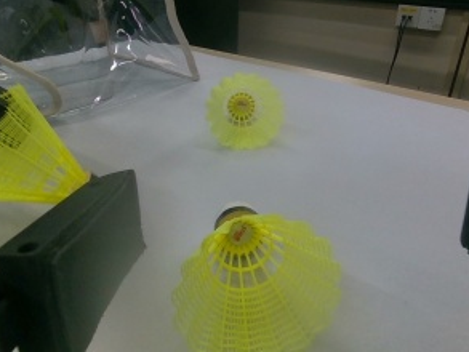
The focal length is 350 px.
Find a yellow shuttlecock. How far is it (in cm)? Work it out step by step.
Location: (245, 114)
Endpoints: (208, 111), (282, 111)
Size in the image = 282 - 208 = 74 px
Real size ≈ 6.3 cm
Distance from the camera = focal length × real size / size in the image = 350 × 6.3 / 74 = 29.8 cm
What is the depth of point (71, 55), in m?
0.411
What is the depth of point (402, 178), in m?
0.264
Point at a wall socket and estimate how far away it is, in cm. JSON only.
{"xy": [426, 16], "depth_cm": 126.8}
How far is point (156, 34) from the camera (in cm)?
42.6
